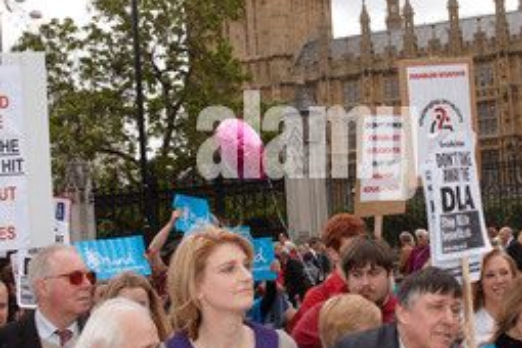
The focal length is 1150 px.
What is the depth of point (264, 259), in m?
9.148
